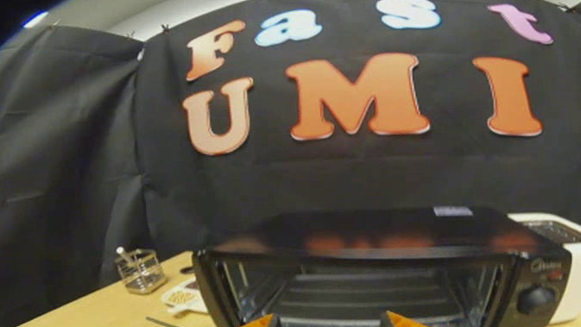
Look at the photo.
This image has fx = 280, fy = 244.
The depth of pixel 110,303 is 52 cm.
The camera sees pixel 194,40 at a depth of 95 cm.
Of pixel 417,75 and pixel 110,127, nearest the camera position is pixel 417,75.
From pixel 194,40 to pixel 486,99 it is 100 cm.
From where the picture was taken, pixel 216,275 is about 27 cm away.
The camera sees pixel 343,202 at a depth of 76 cm.
